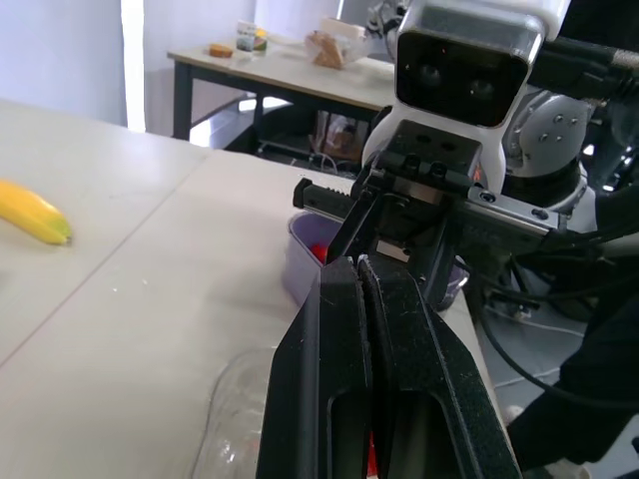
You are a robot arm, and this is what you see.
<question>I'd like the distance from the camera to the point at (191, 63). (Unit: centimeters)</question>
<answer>110.5 cm</answer>
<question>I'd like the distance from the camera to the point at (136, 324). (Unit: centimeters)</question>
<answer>33.7 cm</answer>
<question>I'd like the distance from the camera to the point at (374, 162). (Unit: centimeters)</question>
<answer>15.4 cm</answer>
